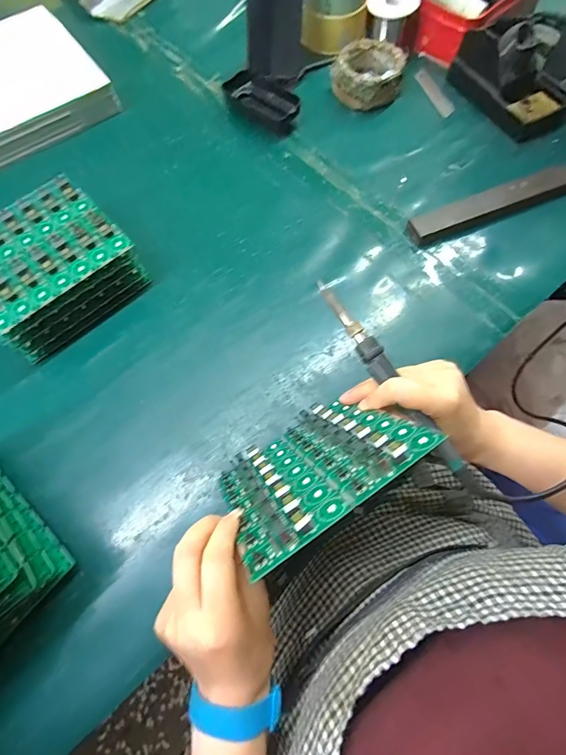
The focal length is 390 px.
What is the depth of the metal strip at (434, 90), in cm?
54.2
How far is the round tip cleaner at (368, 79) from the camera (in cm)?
53.2
